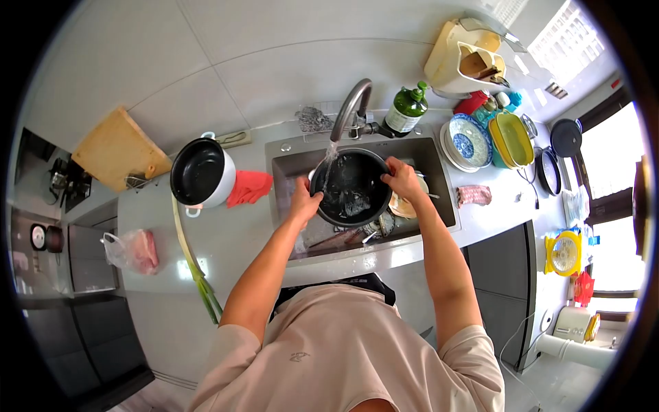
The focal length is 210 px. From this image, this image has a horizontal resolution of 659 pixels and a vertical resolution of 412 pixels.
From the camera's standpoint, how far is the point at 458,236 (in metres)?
0.680

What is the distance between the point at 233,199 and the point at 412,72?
73.2 centimetres

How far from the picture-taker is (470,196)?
2.244ft

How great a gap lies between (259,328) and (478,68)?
72.9 centimetres

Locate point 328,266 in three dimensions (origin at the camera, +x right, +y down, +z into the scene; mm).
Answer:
(0, 191, 668)

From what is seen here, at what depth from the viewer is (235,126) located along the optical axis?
2.195ft

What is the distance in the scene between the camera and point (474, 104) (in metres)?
0.649

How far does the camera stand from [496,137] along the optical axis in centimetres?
62.6

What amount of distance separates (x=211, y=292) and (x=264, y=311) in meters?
0.418

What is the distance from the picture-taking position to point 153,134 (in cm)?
63.3

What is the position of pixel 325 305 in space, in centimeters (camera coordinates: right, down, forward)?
(-0.7, 20.9, 42.2)

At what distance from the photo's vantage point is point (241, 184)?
0.672 metres

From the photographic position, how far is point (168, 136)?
65.5cm

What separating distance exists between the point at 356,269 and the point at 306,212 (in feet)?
0.977

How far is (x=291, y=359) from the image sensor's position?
9.63 inches

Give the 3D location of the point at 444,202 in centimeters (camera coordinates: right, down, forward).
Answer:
(45.2, -2.0, 73.9)

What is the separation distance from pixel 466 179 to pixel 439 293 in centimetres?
59.9
